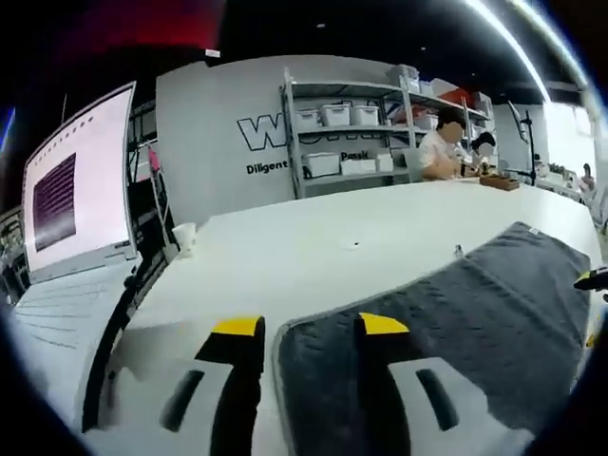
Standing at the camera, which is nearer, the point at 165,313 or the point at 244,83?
the point at 165,313

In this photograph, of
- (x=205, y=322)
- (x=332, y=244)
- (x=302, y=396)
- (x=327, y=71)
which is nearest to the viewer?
(x=302, y=396)

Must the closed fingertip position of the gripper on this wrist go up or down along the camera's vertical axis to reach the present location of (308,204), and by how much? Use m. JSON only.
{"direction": "up", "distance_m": 0.150}

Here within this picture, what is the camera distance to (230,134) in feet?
7.290

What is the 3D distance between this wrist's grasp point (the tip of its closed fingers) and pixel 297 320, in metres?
0.129

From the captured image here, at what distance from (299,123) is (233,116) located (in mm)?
921

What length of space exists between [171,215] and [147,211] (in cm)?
34.1

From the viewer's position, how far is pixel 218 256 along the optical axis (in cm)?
47.0

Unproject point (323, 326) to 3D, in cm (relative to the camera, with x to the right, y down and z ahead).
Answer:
(1.8, 11.8, 22.0)

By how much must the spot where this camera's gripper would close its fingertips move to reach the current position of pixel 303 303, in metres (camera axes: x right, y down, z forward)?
(-0.004, 0.058, 0.150)

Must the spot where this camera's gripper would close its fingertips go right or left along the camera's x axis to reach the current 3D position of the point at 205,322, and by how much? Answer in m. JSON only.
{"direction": "left", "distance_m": 0.149}

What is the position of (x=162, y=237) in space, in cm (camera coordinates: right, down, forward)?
(-180.6, 12.7, 202.3)

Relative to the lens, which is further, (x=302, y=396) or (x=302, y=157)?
(x=302, y=157)

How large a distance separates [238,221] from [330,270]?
1.686ft

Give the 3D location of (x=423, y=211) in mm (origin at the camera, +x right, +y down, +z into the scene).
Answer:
(379, -54, 584)

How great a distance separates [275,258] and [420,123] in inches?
122.97

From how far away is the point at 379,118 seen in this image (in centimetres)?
262.6

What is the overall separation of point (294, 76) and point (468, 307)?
9.723ft

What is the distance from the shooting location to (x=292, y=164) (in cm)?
252.9

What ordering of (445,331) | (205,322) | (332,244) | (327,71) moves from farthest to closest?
(327,71), (332,244), (205,322), (445,331)

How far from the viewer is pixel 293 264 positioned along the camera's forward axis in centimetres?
38.9

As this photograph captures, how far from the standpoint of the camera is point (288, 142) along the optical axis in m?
2.436

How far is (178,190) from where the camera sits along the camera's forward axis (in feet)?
7.006

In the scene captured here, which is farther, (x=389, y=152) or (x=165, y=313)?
(x=389, y=152)

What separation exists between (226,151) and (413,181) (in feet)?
7.078

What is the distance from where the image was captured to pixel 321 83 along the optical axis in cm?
178.9

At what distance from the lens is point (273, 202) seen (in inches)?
102.80
